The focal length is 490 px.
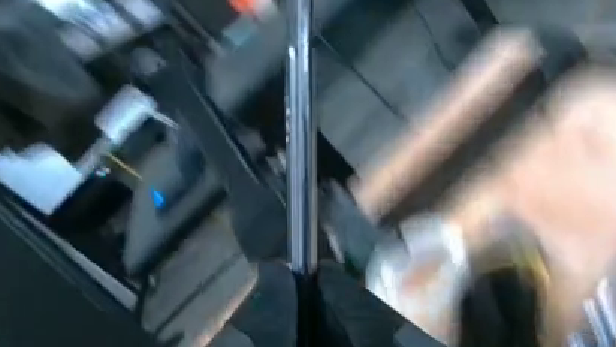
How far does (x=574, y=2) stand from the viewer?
2.244 m

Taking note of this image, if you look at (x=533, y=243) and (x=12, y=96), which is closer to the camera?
(x=12, y=96)

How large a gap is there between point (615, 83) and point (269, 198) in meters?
0.377

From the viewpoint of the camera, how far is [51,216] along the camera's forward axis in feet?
9.446

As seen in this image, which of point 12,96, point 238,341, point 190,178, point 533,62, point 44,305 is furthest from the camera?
point 44,305

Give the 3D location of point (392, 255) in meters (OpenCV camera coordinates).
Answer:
(0.093, 0.092, 0.554)

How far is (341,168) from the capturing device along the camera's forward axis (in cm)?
89.0

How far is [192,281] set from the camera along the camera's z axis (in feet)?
10.506

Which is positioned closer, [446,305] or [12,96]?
[12,96]

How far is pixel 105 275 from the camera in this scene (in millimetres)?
2921

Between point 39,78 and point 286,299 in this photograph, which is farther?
point 39,78

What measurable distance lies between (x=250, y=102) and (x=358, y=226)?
352 millimetres

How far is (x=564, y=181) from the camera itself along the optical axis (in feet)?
1.601

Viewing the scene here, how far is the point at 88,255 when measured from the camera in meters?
2.937

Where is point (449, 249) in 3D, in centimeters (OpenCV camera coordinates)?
(14.2, 7.7, 50.7)

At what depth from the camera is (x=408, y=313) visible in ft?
1.573

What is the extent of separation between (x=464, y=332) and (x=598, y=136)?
25.5 cm

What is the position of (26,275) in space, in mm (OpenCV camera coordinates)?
(-1362, 493, 2198)

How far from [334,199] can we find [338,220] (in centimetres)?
6.3

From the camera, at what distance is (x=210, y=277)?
3.083 m

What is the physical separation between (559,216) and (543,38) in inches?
11.24

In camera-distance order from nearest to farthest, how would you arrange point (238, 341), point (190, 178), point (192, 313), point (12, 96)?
point (238, 341) < point (12, 96) < point (190, 178) < point (192, 313)

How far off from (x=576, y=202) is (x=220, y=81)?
2.459 ft
